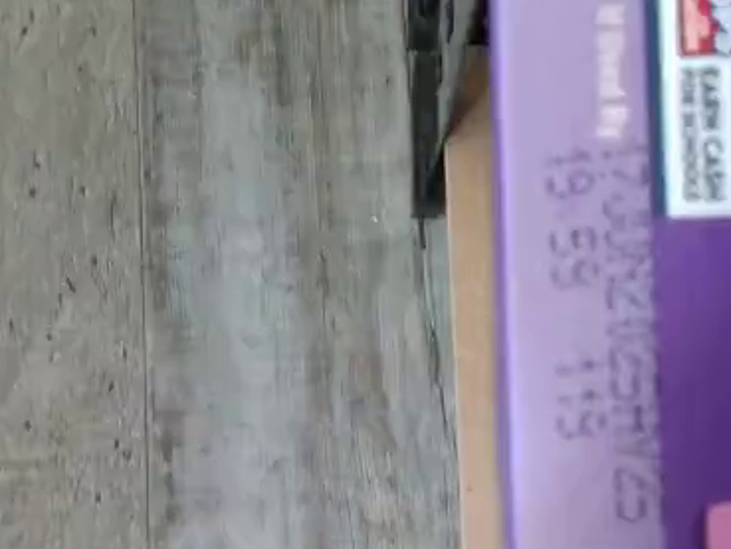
Which of these two is further from the camera: point (458, 219), point (68, 294)? Reply in plain English.
Point (68, 294) is deeper.

How far does point (337, 476) lie from the point of view of this shot in centimetres? Reply in plain English.
Looks like 37 centimeters.

What is the depth value of point (208, 373) in centimetres? Reply in plain English.
Around 37 centimeters.

distance from camera to point (315, 100) in centimetres? Reply in plain English.
The camera is 38 centimeters from point (315, 100).

Estimate the camera's range to point (0, 304). (Unit: centimetres) Reply in plain English.
It's about 37 centimeters away.

